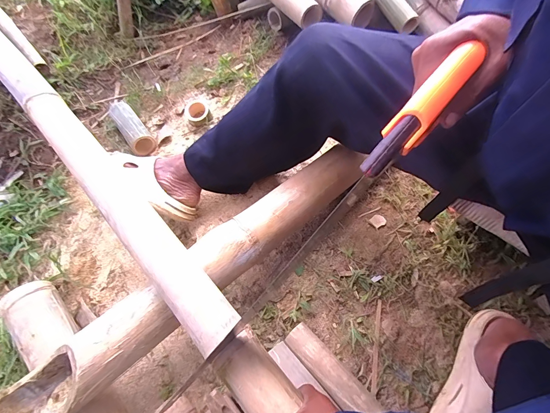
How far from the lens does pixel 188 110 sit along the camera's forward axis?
31.56 inches

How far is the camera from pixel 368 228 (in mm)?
648

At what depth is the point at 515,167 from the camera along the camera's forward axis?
0.25 metres

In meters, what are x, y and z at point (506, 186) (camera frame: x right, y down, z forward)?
(0.205, -0.018, 0.273)

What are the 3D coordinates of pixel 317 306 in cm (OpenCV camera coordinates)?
(8.0, 19.1, 58.8)

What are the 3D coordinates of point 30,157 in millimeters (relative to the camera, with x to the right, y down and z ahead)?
(-674, -134, 848)

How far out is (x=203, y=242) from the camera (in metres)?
0.52

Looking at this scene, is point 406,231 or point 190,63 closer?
point 406,231

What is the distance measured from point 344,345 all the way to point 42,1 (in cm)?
134.5

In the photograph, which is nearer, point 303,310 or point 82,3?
point 303,310

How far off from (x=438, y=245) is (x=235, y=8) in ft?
2.87

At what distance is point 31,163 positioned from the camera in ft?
2.77

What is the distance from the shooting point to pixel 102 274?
2.156ft

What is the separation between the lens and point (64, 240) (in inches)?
28.33

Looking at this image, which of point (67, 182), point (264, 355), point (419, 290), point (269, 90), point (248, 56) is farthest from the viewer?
point (248, 56)

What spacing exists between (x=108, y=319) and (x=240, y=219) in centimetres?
25.2

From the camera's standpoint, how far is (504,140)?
0.25 meters

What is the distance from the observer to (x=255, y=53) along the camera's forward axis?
0.89 meters

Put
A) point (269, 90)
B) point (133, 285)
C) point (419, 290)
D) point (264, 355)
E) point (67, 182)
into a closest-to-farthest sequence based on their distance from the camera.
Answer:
point (264, 355) → point (269, 90) → point (419, 290) → point (133, 285) → point (67, 182)

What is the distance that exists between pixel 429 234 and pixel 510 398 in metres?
0.30

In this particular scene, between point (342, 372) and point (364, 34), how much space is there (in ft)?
1.71

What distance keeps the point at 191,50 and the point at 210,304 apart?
0.84m

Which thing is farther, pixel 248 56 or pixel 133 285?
pixel 248 56
